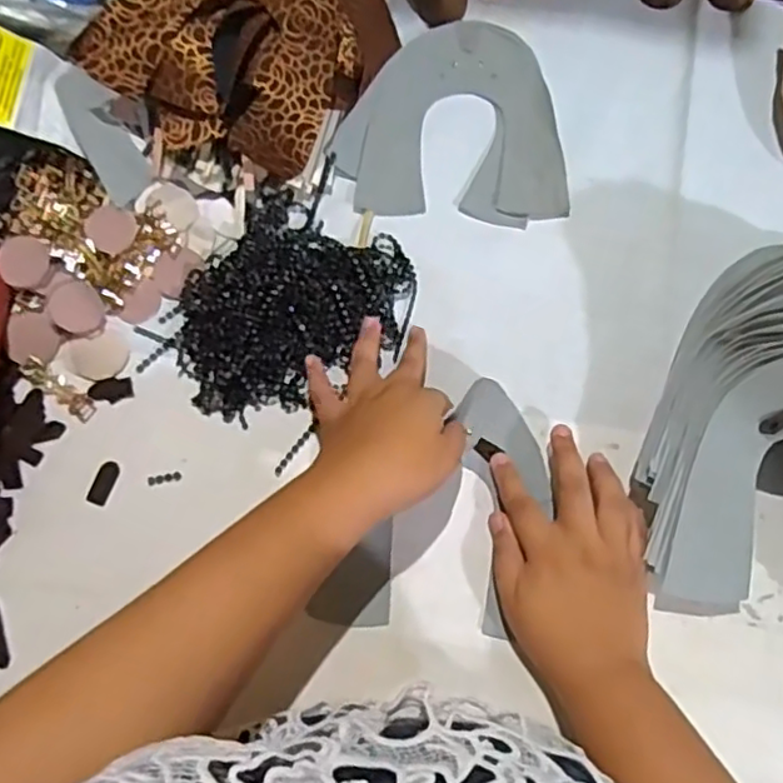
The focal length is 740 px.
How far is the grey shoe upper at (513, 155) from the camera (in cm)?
54.8
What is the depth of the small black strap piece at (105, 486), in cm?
47.5
